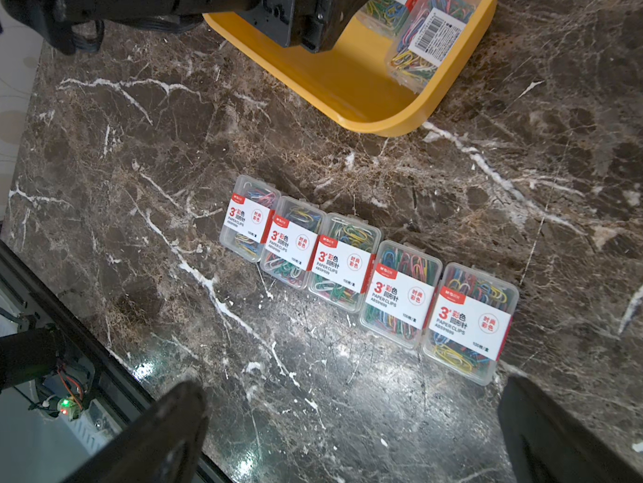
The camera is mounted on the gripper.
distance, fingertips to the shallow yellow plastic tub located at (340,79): 10.1 inches
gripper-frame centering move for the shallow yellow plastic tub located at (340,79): left 0.6 inches, then up 2.5 inches
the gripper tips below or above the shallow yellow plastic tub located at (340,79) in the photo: below
